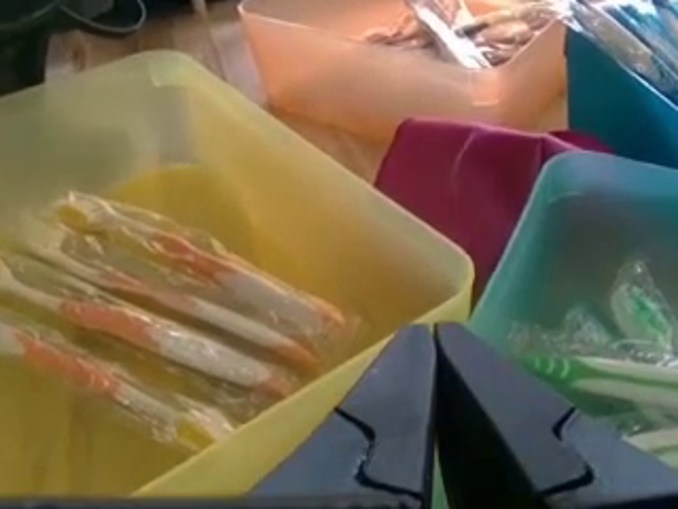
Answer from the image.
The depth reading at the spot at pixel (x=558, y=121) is 402 millimeters.
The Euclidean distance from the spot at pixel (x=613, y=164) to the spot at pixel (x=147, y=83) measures 261 millimeters.
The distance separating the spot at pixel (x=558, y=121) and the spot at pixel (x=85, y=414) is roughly 298 millimeters.
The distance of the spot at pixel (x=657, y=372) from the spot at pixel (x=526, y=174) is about 104 millimeters.
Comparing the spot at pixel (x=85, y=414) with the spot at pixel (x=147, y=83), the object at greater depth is the spot at pixel (x=147, y=83).
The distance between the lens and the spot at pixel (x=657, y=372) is 237 millimeters.
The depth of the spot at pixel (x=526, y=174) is 300 millimeters.
